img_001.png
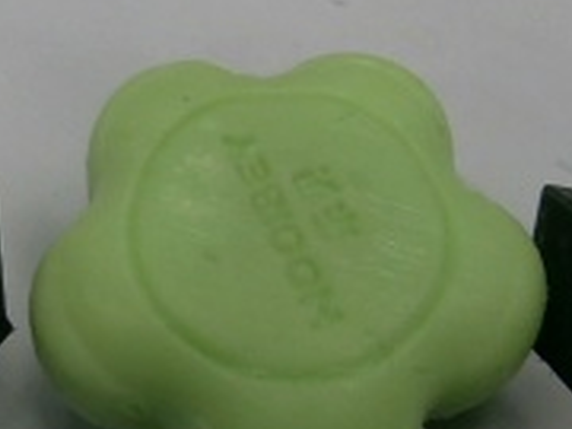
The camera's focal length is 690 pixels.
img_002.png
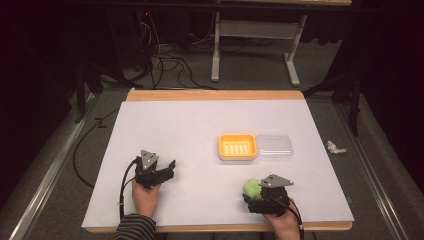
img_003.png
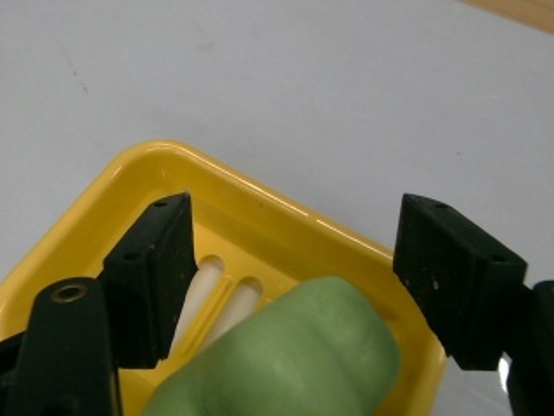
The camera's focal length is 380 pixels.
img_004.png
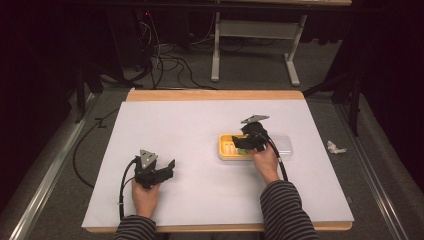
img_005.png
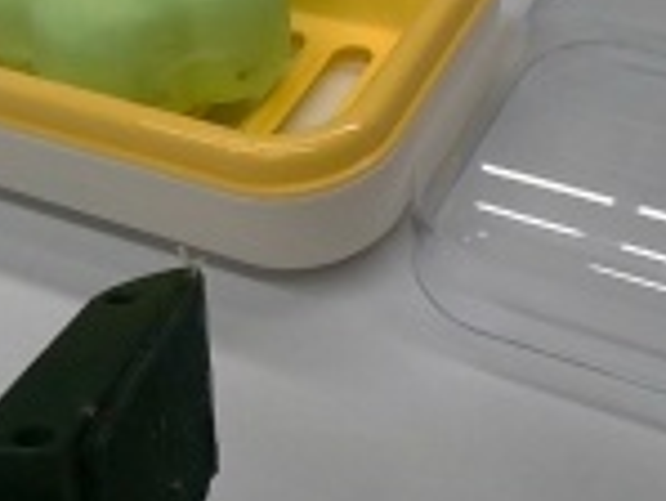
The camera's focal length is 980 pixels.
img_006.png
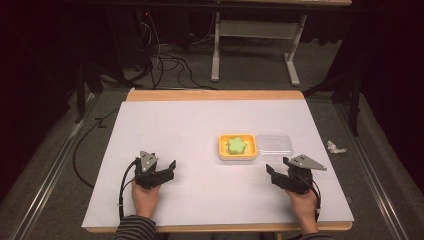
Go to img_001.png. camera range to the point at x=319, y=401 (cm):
7.6
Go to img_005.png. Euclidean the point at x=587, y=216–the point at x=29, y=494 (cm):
14.8
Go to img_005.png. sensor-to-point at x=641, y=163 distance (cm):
20.4
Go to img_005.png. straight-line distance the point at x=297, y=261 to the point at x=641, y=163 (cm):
7.8
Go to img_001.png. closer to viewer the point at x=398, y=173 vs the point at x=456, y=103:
point at x=398, y=173
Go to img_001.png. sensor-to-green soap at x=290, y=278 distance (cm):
8.0
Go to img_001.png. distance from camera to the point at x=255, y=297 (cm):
7.9
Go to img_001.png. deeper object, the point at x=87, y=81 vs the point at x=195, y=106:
point at x=87, y=81
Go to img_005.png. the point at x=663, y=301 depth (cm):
17.9
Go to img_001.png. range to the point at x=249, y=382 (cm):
7.6
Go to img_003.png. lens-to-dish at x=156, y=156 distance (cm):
14.0
